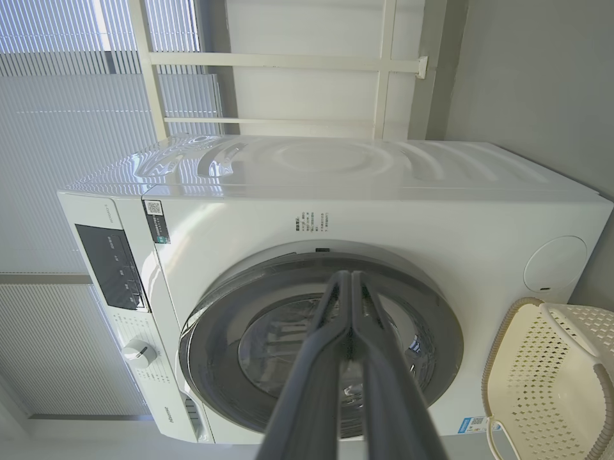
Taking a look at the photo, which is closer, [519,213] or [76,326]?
[519,213]

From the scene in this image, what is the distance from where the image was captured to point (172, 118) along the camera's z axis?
43.99 inches

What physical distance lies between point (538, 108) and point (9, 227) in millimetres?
2027

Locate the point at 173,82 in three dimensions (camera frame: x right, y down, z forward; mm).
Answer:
(-449, -500, 1100)

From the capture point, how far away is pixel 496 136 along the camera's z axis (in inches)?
27.28

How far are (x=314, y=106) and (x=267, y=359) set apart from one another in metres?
0.840

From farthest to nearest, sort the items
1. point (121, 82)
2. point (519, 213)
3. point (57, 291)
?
point (57, 291) → point (121, 82) → point (519, 213)

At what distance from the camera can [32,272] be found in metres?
1.601

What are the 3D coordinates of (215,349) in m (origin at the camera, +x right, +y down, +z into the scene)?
(-0.136, 0.179, 0.485)

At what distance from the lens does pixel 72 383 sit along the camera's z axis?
198.3cm

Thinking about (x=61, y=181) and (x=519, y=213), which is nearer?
(x=519, y=213)

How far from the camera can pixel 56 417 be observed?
2192mm

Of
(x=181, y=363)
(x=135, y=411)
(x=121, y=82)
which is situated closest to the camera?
(x=181, y=363)

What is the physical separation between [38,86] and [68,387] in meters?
1.758

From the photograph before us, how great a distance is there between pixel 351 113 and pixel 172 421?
3.276 feet

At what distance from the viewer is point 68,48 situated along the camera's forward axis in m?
1.139

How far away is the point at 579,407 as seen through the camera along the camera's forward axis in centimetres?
46.7

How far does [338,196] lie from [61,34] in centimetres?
130.7

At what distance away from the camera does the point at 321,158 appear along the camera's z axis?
536 millimetres

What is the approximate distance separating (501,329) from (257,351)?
0.406m

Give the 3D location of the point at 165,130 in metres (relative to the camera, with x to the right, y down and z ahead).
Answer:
(-0.470, -0.335, 1.093)

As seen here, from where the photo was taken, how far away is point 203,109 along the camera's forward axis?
44.60 inches

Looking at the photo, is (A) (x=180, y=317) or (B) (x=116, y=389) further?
(B) (x=116, y=389)
